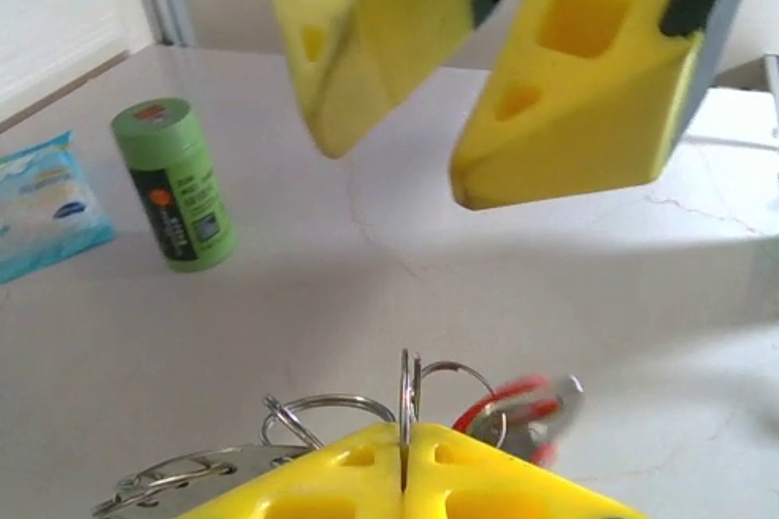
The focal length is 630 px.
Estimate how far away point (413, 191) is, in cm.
47.7
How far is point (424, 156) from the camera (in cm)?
51.6
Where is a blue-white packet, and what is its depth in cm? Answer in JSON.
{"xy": [37, 211], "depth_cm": 47.8}
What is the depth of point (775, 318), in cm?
34.7
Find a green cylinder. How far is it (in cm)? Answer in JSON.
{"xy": [161, 140], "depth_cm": 36.6}
